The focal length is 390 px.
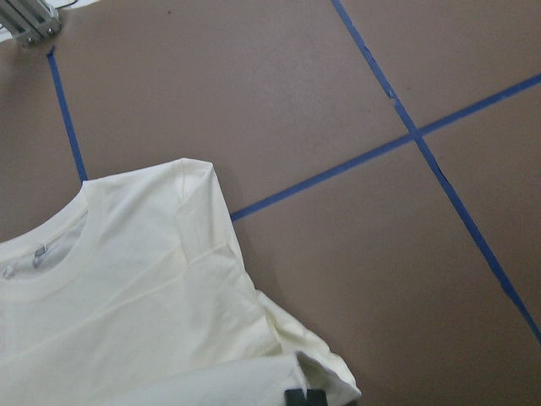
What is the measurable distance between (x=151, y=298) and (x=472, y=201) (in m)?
0.371

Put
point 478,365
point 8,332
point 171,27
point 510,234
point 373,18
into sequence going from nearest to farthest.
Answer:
1. point 478,365
2. point 510,234
3. point 8,332
4. point 373,18
5. point 171,27

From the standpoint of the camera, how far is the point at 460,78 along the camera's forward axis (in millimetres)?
469

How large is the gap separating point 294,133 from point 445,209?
19.4cm

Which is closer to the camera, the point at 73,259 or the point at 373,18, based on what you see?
the point at 73,259

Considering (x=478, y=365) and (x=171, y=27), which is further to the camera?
(x=171, y=27)

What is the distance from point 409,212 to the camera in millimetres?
431

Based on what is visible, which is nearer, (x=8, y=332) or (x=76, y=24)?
(x=8, y=332)

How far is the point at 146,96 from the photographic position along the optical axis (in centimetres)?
52.7

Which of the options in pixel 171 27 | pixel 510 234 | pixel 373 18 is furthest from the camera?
pixel 171 27

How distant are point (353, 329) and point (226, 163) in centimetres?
24.0

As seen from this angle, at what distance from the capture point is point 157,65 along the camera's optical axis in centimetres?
54.0

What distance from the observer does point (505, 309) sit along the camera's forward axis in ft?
1.276

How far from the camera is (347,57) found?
1.641ft

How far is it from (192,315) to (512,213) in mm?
362

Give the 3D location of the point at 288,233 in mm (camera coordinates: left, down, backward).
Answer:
(-19, 36, -444)

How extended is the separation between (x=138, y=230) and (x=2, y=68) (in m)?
0.351

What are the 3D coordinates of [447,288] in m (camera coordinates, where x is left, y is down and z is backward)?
(-0.181, 0.090, -0.402)

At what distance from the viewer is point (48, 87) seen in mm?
556

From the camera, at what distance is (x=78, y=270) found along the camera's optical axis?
1.524 feet

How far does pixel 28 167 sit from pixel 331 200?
40.4 centimetres

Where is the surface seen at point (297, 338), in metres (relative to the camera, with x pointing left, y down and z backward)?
(-0.027, 0.143, -0.407)

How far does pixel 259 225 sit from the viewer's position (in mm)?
452
